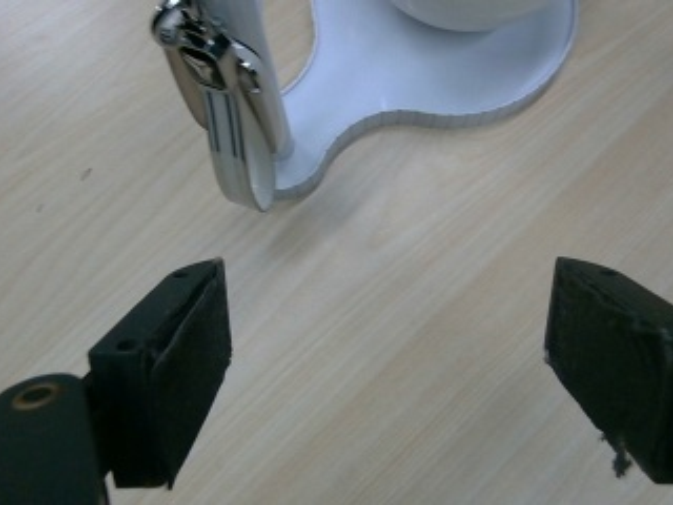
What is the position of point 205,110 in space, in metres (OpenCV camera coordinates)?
(-0.052, -0.057, 0.183)

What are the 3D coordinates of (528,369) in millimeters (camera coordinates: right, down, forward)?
(104, 63, 242)

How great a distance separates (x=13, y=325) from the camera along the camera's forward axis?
0.257m

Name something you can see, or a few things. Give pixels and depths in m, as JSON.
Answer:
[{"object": "smooth white stand", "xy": [434, 72], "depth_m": 0.272}, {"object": "shiny metal carabiner", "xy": [221, 108], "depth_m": 0.181}]

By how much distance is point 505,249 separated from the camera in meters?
0.258

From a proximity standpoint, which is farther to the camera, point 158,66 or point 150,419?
point 158,66

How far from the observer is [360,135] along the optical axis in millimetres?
277

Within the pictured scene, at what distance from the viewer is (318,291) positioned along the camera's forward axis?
25.6cm

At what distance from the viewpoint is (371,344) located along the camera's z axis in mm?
248

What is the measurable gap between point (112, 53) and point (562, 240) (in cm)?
30.5

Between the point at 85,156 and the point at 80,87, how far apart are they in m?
0.049

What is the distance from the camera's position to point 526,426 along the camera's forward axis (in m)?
0.235

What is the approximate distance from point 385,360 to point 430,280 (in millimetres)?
51

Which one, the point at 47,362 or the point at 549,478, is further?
the point at 47,362

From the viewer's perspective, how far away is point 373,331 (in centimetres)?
25.0

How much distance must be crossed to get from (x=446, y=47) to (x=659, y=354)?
0.255 metres

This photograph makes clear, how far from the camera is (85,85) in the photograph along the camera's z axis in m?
0.294
